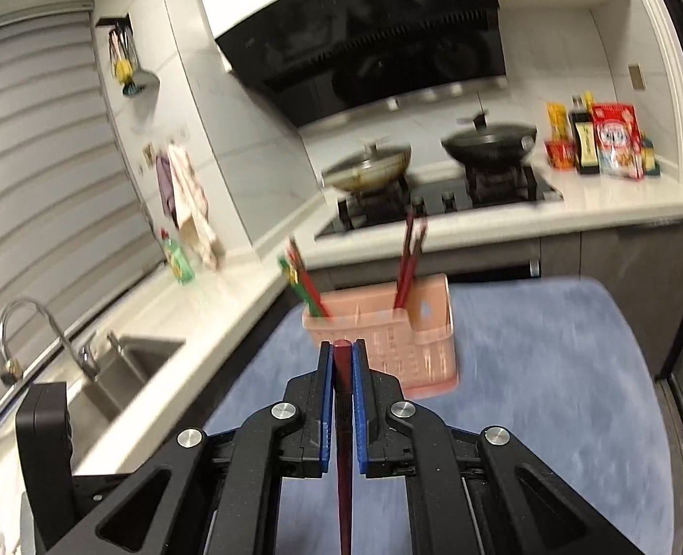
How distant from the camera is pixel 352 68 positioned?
906mm

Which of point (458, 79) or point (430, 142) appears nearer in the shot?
point (458, 79)

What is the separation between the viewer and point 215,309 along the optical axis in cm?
73.3

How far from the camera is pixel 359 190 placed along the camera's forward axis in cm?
93.9

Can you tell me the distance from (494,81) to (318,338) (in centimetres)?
109.4

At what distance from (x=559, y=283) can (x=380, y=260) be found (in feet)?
1.513

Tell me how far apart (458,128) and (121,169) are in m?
1.349

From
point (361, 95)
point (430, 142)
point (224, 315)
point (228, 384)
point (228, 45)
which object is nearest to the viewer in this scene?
point (228, 384)

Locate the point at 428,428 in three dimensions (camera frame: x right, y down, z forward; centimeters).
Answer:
(2.2, 3.9, 6.9)

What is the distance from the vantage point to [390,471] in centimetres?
6.6

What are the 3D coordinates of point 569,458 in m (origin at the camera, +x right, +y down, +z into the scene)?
(0.254, 0.202, 0.220)

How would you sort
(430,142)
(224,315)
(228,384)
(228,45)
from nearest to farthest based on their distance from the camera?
(228,384) < (224,315) < (228,45) < (430,142)

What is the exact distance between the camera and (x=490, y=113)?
96.6 centimetres

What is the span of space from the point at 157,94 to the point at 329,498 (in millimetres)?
1143

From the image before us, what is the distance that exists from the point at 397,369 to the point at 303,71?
1.037m

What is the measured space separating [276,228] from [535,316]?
2.813 ft

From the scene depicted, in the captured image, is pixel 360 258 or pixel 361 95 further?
pixel 361 95

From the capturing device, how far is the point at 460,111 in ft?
3.296

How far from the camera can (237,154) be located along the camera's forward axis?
89.1 centimetres

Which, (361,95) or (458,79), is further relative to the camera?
(361,95)

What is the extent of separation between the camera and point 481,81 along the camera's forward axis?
0.856 metres

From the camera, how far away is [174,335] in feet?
2.244

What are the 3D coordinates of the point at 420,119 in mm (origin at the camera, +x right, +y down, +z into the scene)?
(318, -635, 1078)
